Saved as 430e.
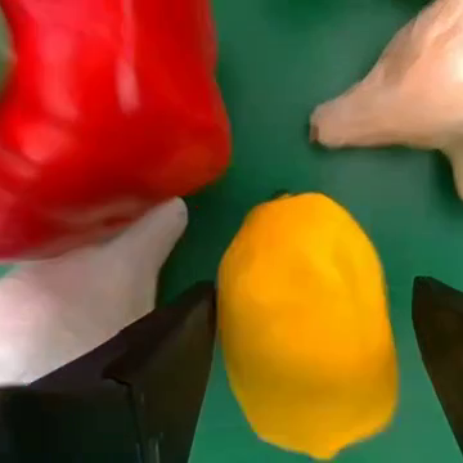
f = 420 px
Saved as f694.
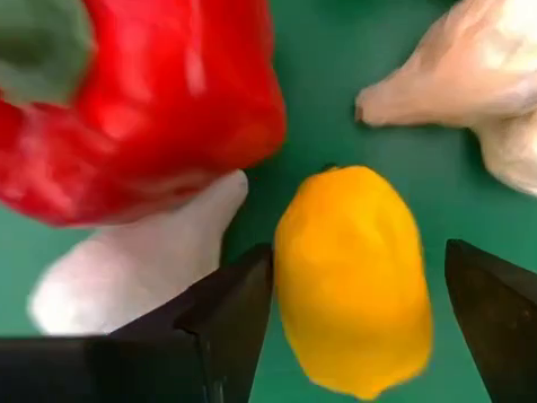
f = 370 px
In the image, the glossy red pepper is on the left.
